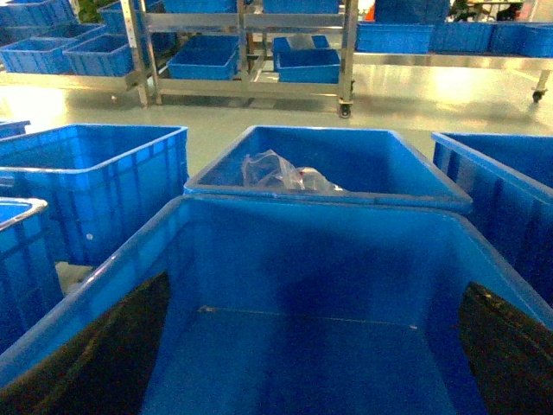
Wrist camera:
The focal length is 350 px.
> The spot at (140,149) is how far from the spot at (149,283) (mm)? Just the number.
613
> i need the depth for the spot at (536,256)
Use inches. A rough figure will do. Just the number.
17
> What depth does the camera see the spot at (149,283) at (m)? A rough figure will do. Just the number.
0.09
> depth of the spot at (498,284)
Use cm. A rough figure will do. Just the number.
27
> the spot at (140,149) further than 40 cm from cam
Yes.
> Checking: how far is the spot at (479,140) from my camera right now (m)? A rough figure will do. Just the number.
0.80
